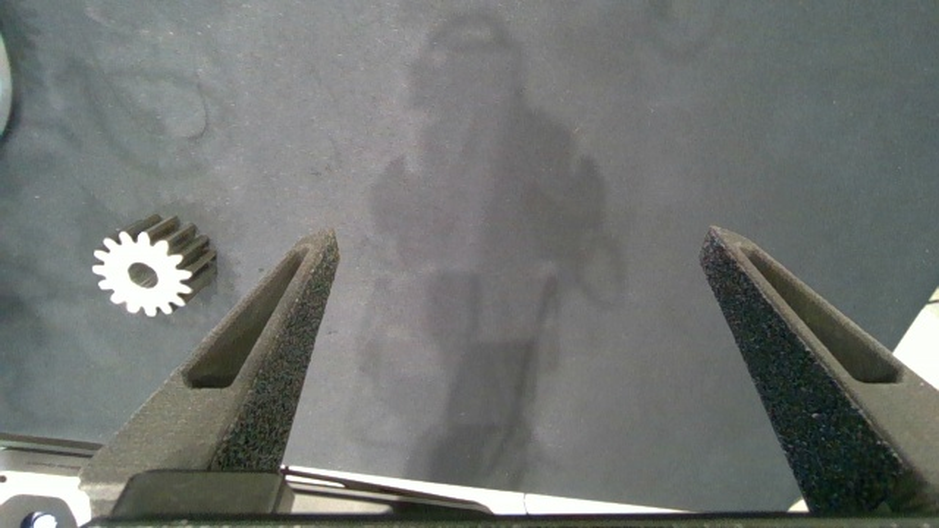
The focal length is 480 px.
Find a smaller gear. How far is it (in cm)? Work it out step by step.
Position in the image: (154, 270)
Opposite edges: (132, 225), (177, 305)
Apparent size = √((177 - 132)² + (305 - 225)²) = 92 px
True size ≈ 4.9 cm
Distance = focal length · true size / apparent size = 480 · 4.9 / 92 = 25.6 cm
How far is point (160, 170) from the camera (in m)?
0.26
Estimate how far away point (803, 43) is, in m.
0.24
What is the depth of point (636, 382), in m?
0.33
